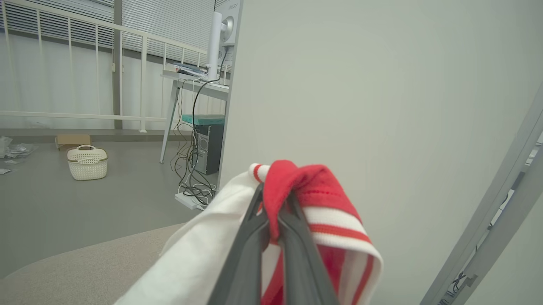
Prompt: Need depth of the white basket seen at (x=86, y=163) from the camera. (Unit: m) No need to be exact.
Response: I'd estimate 1.39 meters.

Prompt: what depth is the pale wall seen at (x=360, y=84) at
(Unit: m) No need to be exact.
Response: 0.57 meters, roughly.

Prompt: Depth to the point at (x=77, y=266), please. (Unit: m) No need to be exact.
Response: The depth is 0.43 meters.

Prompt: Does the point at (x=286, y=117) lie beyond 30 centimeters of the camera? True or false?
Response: true

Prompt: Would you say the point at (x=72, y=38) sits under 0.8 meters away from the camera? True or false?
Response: false

